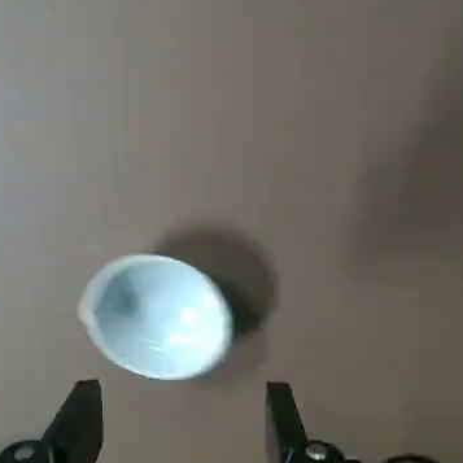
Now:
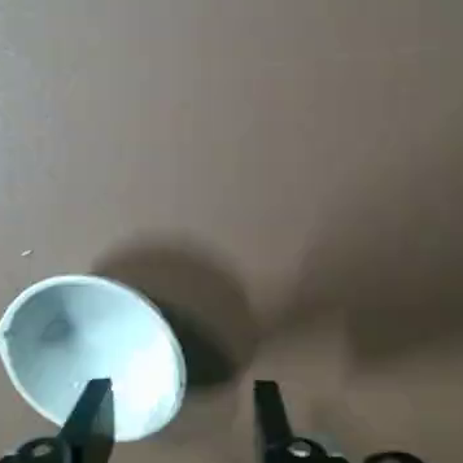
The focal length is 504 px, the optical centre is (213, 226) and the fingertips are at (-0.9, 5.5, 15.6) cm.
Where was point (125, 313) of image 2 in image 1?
[182, 282]
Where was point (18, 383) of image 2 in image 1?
[103, 344]
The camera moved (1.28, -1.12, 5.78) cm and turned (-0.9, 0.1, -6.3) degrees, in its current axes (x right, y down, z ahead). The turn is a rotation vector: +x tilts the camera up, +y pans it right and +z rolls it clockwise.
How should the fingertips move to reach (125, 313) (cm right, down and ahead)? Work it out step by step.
In image 1: (182, 282)
Lens distortion: small
With the camera's turn undone = (182, 282) rotated by (0.9, -0.1, 6.3) degrees = (176, 270)
Parallax in x = 176 - 125 = 51 px
Pixels from centre = 176 - 213 = -37 px
Depth = (focal length * move right - pixels from centre * move ahead) / parallax = (504 * 1.28 - (-37) * 5.78) / 51 = (645.12 - (-213.86)) / 51 = 858.98 / 51 = 16.8 cm
Right of the camera = (x - centre x) * depth / focal length = (125 - 213) * 16.8 / 504 = -2.9 cm
Down from the camera = (y - centre y) * depth / focal length = (313 - 226) * 16.8 / 504 = 2.9 cm
Offset = (right, down, depth) - fingertips = (-2.9, 2.9, 16.8) - (-0.9, 5.5, 15.6) = (-2.0, -2.6, 1.2) cm
Would closing now pinch that exact spot? no
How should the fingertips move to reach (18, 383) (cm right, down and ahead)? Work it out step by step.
In image 1: (103, 344)
Lens distortion: small
With the camera's turn undone = (103, 344) rotated by (0.9, -0.1, 6.3) degrees = (91, 323)
Parallax in x = 91 - 18 = 73 px
Pixels from centre = 91 - 213 = -122 px
Depth = (focal length * move right - pixels from centre * move ahead) / parallax = (504 * 1.28 - (-122) * 5.78) / 73 = (645.12 - (-705.16)) / 73 = 1350.28 / 73 = 18.5 cm
Right of the camera = (x - centre x) * depth / focal length = (18 - 213) * 18.5 / 504 = -7.2 cm
Down from the camera = (y - centre y) * depth / focal length = (383 - 226) * 18.5 / 504 = 5.8 cm
Offset = (right, down, depth) - fingertips = (-7.2, 5.8, 18.5) - (-0.9, 5.5, 15.6) = (-6.3, 0.3, 2.9) cm
Would closing now pinch that exact spot? no
